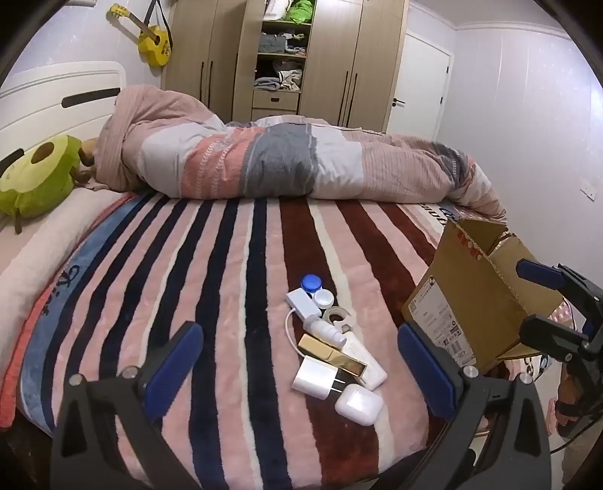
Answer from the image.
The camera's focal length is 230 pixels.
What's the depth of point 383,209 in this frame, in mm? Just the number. 632
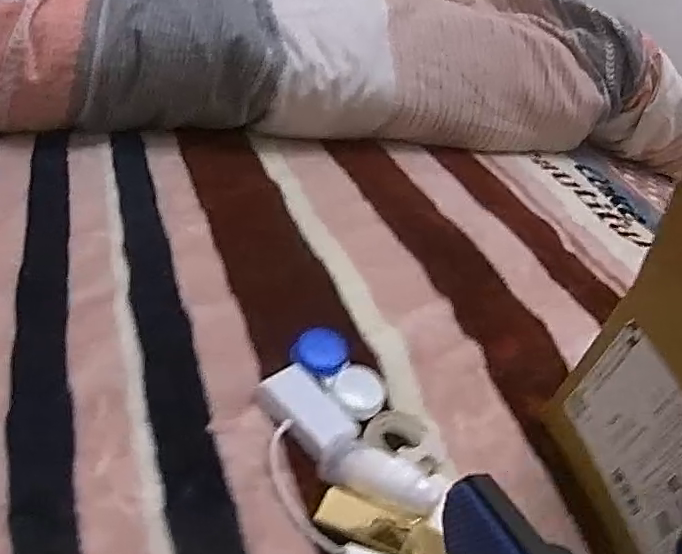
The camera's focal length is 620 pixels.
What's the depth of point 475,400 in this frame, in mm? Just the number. 370
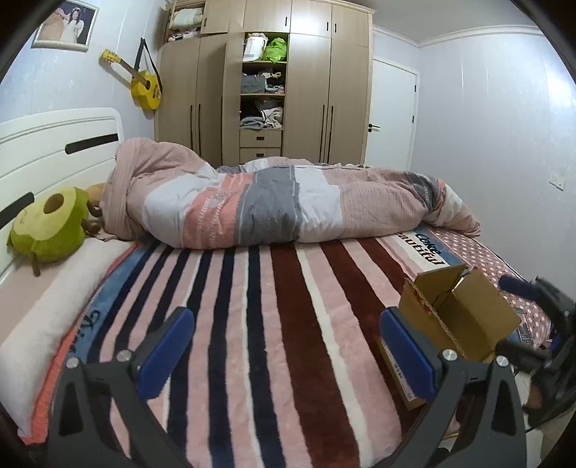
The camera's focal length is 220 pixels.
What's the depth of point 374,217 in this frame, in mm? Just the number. 711
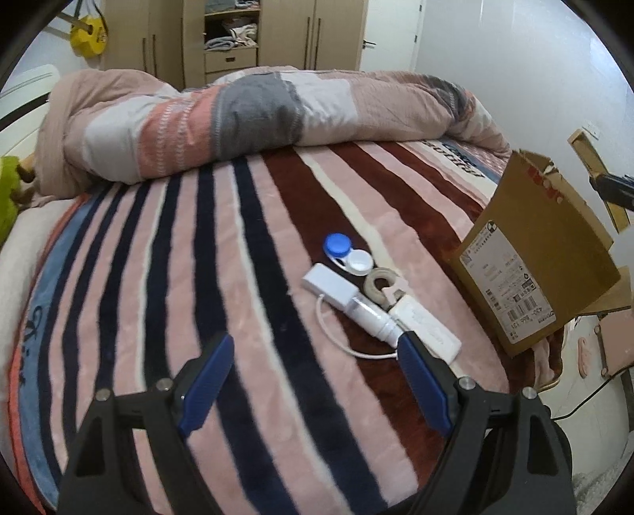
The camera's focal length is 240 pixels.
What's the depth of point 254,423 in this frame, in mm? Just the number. 167
